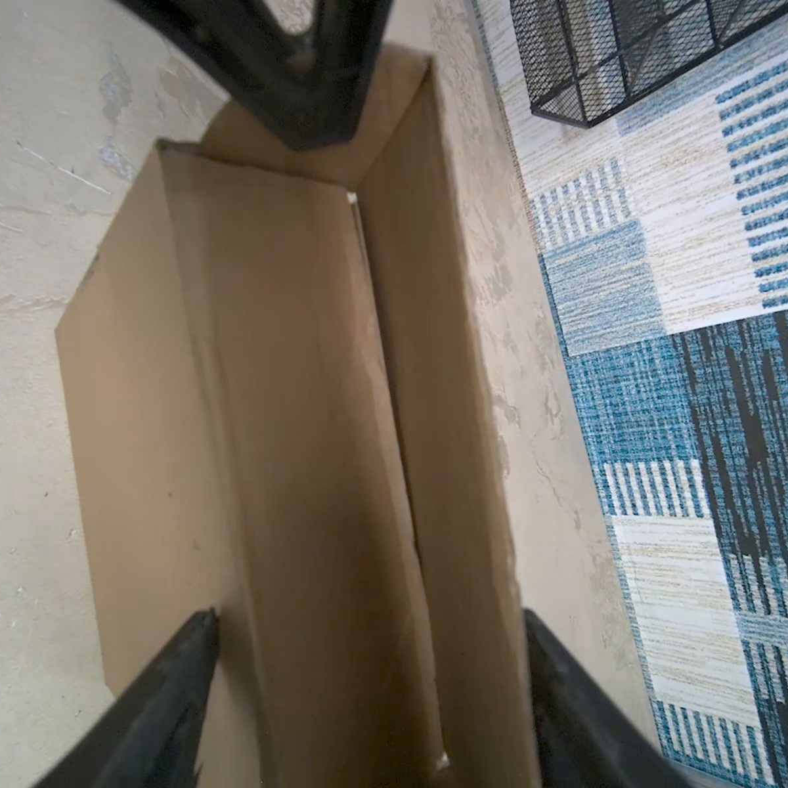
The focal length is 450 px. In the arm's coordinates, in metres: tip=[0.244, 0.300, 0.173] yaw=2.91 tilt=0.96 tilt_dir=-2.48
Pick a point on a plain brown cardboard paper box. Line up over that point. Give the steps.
Plain brown cardboard paper box: at (279, 403)
Spot straight below the gripper: (355, 641)
Offset right in the picture ≈ -0.020 m
Offset up in the picture ≈ 0.047 m
Picture right, in the arm's axes = (cos(yaw), sin(yaw)) = (cos(2.91), sin(2.91)) = (-0.973, 0.230)
Picture up, in the arm's axes = (-sin(yaw), cos(yaw)) = (-0.230, -0.973)
Move = offset right · picture right + offset up · picture up = -0.020 · (-0.973, 0.230) + 0.047 · (-0.230, -0.973) = (0.009, -0.050) m
Target = tip + move = (0.244, 0.300) + (0.009, -0.050) = (0.253, 0.250) m
Distance to move = √(0.009² + (-0.050)²) = 0.051 m
Lined up to begin with (within 0.02 m)? 0.051 ≥ 0.02, so no
